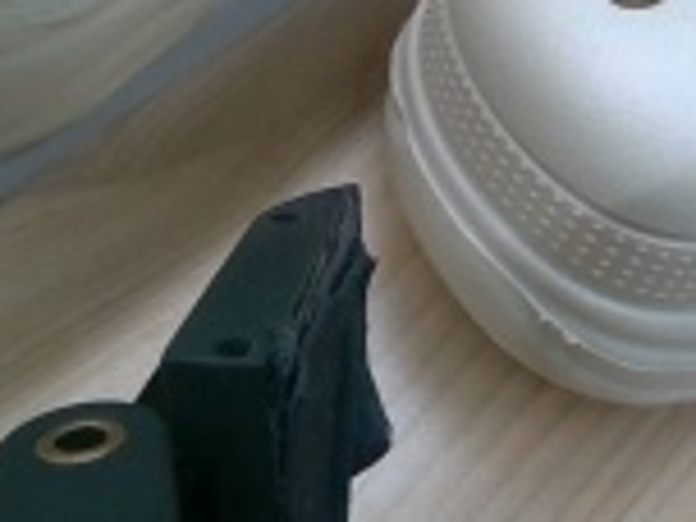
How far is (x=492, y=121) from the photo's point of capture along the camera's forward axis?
15.2 centimetres

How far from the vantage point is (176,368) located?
0.253 ft

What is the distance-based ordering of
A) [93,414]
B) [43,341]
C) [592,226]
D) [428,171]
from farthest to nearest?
[43,341], [428,171], [592,226], [93,414]

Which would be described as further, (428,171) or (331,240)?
(428,171)

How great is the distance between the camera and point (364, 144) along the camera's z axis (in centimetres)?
21.0

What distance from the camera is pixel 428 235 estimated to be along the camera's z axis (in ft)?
0.57

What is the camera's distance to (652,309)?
15.0 cm

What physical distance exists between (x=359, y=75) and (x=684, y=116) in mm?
97

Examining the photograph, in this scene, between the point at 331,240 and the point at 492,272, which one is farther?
the point at 492,272

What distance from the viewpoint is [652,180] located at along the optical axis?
0.444 ft

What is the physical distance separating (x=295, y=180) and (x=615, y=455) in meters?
0.08

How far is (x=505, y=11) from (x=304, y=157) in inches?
2.76

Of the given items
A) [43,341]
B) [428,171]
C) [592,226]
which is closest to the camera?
[592,226]

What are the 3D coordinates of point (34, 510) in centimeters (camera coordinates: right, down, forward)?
(-2.0, 1.6, 6.9)

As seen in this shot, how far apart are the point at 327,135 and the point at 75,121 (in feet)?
0.17

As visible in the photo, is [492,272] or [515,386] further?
[515,386]

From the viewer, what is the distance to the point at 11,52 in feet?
0.54

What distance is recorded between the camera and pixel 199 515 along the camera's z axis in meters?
0.08

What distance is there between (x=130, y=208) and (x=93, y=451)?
0.430 feet

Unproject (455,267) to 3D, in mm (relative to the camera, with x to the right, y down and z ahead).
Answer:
(18, 1, 167)

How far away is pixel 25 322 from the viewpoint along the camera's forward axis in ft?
0.62

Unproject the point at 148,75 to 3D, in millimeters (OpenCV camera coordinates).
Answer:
(-40, -38, 211)
